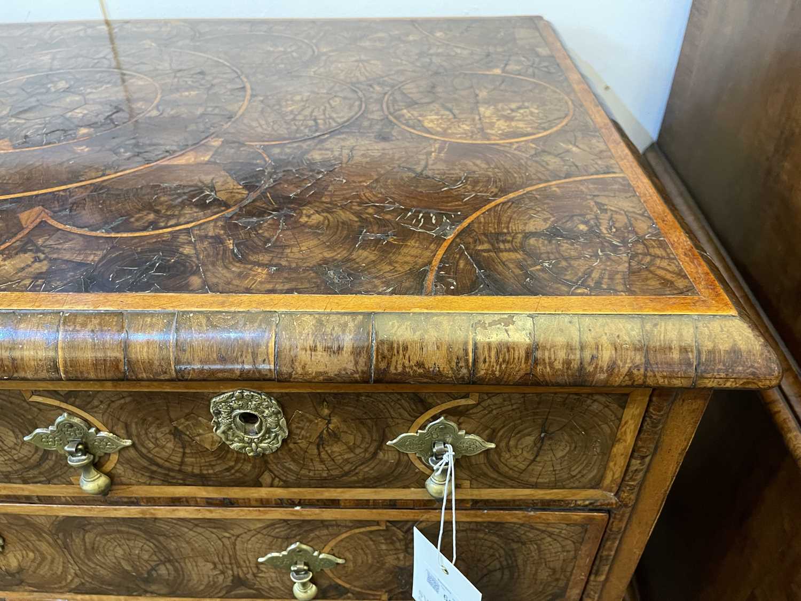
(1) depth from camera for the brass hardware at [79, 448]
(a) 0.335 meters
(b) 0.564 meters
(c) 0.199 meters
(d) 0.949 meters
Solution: b
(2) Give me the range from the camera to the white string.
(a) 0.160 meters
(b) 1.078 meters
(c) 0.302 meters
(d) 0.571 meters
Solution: d
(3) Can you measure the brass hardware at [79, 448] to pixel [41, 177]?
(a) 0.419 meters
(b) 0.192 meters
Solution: b
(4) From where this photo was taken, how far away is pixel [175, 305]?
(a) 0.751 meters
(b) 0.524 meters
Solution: b
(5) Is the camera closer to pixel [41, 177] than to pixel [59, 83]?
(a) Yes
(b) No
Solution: a
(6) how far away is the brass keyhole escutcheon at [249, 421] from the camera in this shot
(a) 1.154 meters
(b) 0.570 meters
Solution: b
